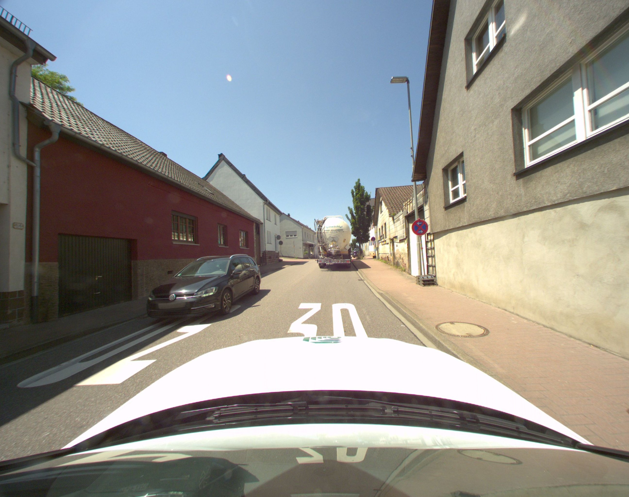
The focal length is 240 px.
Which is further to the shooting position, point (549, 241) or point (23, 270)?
point (23, 270)

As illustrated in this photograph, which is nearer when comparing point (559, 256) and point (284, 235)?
point (559, 256)

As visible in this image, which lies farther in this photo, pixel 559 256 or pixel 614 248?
pixel 559 256

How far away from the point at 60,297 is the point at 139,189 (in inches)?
173

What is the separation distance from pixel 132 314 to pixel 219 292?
8.71 ft

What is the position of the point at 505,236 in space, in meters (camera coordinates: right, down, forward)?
(3.64, -0.21, 4.60)

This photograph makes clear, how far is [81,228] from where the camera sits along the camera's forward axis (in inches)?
259

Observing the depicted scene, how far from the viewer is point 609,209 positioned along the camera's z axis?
2.77 metres

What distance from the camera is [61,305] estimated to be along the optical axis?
5933 mm

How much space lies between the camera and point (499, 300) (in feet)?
16.0

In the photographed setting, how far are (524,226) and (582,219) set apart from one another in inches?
39.0

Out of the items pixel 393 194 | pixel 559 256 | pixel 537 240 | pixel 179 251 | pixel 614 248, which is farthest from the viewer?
pixel 393 194

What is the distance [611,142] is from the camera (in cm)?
268

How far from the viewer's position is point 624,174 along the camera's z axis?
2581 millimetres

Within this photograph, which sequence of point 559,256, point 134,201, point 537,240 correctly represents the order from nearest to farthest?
point 559,256 → point 537,240 → point 134,201

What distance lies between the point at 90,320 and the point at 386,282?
9.49 m

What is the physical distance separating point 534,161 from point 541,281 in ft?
6.55

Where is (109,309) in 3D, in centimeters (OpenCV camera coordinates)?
(-626, 184, 704)

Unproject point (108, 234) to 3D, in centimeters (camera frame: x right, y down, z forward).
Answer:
(-660, -40, 739)

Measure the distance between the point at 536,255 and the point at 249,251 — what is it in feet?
65.4

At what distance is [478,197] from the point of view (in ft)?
17.5

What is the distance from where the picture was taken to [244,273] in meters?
7.27

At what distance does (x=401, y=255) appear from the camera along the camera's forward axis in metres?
14.2
